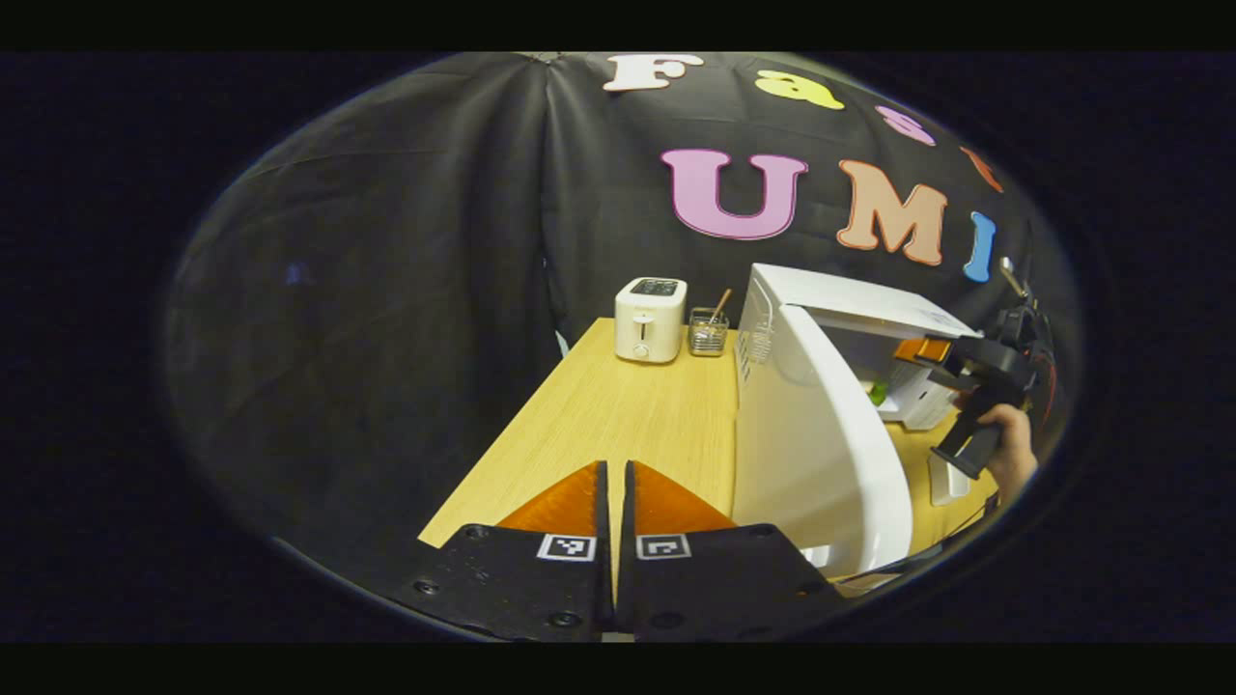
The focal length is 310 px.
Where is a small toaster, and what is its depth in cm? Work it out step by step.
Location: (650, 302)
Endpoints: (615, 316), (683, 322)
Size in pixels = √((683 − 615)² + (322 − 316)²) = 68 px
True size ≈ 12.8 cm
Distance from the camera = focal length × true size / size in pixels = 310 × 12.8 / 68 = 58.4 cm
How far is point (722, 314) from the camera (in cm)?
67.8
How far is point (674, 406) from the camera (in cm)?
50.2
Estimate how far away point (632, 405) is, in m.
0.508
